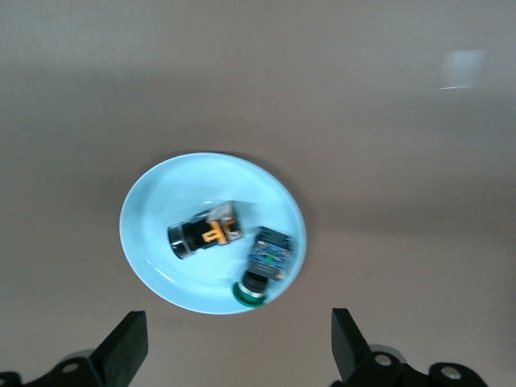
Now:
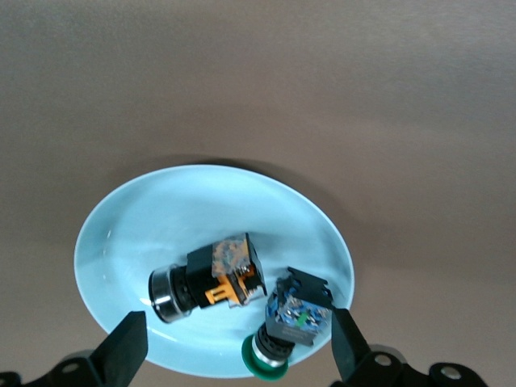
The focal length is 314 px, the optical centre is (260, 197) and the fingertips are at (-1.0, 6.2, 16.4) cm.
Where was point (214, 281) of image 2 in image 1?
[208, 226]
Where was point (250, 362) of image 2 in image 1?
[237, 295]
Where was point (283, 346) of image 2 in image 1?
[260, 281]
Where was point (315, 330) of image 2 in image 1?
[280, 267]
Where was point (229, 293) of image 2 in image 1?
[219, 235]
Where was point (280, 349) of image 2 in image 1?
[258, 283]
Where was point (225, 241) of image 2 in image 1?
[217, 206]
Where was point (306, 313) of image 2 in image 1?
[273, 253]
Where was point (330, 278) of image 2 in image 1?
[290, 233]
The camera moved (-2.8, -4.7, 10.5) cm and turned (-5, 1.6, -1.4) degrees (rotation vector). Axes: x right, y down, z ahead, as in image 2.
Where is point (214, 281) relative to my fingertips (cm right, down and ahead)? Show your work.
Match in image 1: (208, 226)
Lens distortion: small
Without the rotation = (208, 226) rotated by (5, -1.6, 1.4) degrees = (199, 197)
Disparity in y = 197 - 281 = -84 px
Pixels from centre = 197 - 197 = 0 px
Depth = (focal length * move down - pixels from centre * move ahead) / disparity = (314 * (-4.7) - 0 * 10.5) / (-84) = (-1475.8 - 0) / (-84) = -1475.8 / (-84) = 17.6 cm
Right of the camera = (x - centre x) * depth / focal length = (214 - 260) * 17.6 / 314 = -2.6 cm
Down from the camera = (y - centre y) * depth / focal length = (281 - 197) * 17.6 / 314 = 4.7 cm
From the fingertips = (right, down, depth) - fingertips = (-2.6, 4.7, 17.6) - (-1.0, 6.2, 16.4) = (-1.6, -1.5, 1.2) cm
Between the fingers? maybe
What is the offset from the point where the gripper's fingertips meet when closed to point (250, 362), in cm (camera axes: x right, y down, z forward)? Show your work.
Match in image 1: (237, 295)
Lens distortion: small
Without the rotation = (237, 295) rotated by (5, -1.6, 1.4) degrees = (227, 265)
Disparity in y = 265 - 362 = -97 px
Pixels from centre = 265 - 197 = 68 px
Depth = (focal length * move down - pixels from centre * move ahead) / disparity = (314 * (-4.7) - 68 * 10.5) / (-97) = (-1475.8 - 714) / (-97) = -2189.8 / (-97) = 22.6 cm
Right of the camera = (x - centre x) * depth / focal length = (250 - 260) * 22.6 / 314 = -0.7 cm
Down from the camera = (y - centre y) * depth / focal length = (362 - 197) * 22.6 / 314 = 11.9 cm
From the fingertips = (right, down, depth) - fingertips = (-0.7, 11.9, 22.6) - (-1.0, 6.2, 16.4) = (0.3, 5.7, 6.2) cm
Between the fingers? no
